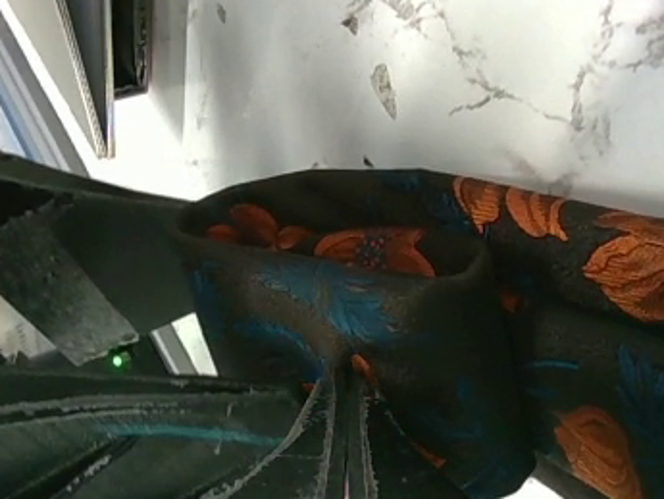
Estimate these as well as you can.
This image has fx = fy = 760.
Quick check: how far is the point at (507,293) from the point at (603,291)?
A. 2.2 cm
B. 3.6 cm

A. 2.2 cm

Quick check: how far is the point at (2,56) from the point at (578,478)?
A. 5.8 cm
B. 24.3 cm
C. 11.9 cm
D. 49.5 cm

D. 49.5 cm

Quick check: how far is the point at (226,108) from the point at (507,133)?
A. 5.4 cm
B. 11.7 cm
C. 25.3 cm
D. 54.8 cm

B. 11.7 cm

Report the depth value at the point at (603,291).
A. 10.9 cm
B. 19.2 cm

A. 10.9 cm

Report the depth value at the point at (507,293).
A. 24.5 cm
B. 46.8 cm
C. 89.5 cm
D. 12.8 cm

D. 12.8 cm

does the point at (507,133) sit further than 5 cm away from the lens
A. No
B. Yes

B. Yes

